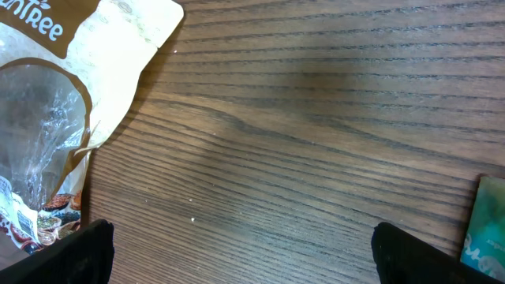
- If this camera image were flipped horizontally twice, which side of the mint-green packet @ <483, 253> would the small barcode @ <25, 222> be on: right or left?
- left
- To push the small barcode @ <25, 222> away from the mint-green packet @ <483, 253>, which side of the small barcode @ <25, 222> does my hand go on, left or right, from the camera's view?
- right
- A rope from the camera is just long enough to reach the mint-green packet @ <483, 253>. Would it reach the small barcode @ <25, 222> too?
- no
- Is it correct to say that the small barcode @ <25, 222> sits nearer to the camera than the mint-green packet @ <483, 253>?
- no
